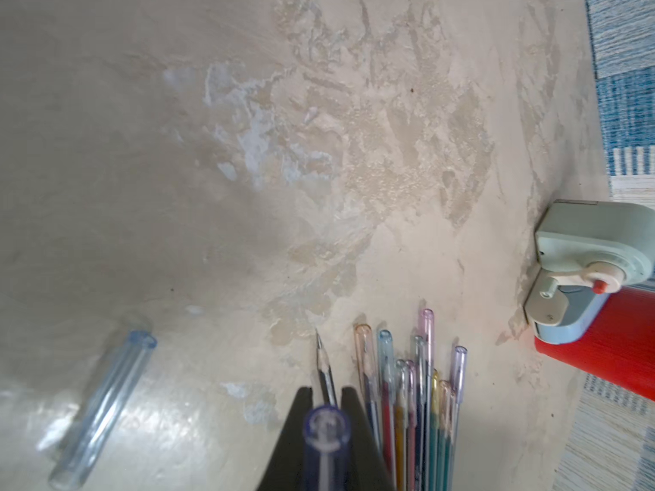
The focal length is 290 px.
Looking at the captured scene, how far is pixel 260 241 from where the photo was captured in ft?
0.415

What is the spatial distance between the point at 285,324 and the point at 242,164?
0.071 metres

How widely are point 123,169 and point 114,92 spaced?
0.022 m

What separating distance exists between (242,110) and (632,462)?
0.906m

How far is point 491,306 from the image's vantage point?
27.6cm

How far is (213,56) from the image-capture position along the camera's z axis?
4.14 inches

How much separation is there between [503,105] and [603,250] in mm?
158

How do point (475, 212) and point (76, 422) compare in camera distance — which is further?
point (475, 212)

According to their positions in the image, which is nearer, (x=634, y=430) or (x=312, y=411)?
(x=312, y=411)

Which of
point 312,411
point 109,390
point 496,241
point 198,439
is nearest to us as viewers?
point 312,411

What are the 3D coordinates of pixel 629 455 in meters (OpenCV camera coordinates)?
(0.604, 0.392, 0.579)

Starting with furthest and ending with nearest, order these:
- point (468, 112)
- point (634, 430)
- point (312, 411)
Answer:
point (634, 430)
point (468, 112)
point (312, 411)

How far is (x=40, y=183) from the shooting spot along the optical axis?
0.276 ft

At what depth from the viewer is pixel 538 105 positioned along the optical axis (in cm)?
27.5

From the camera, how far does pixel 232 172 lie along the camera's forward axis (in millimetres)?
116

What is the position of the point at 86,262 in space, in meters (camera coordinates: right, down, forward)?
(-0.077, 0.005, 0.093)

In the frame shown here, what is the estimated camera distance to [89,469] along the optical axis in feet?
0.336

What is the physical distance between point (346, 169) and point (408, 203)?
5.3 cm

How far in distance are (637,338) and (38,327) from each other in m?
0.449

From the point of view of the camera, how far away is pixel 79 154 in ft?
0.289

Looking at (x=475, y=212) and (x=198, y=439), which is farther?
(x=475, y=212)

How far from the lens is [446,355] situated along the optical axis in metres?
0.236

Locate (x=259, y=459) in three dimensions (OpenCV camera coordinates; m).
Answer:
(-0.033, 0.097, 0.143)
